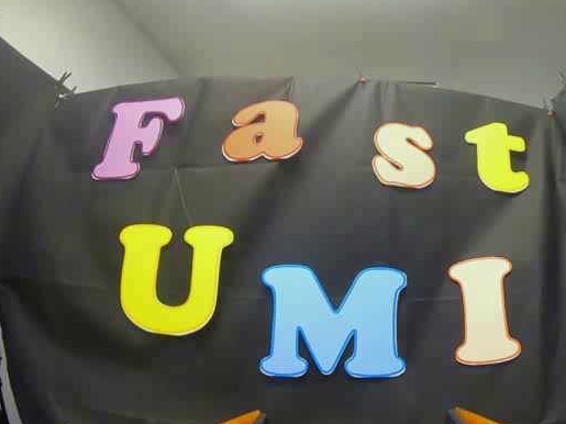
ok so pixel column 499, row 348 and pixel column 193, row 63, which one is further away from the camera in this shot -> pixel column 193, row 63
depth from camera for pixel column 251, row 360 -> 76.3 cm
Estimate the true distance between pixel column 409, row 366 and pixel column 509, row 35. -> 233.8 cm
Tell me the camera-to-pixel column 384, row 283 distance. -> 79.9 cm
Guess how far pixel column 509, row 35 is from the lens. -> 174.0 cm
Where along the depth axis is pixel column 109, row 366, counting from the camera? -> 80.5 cm
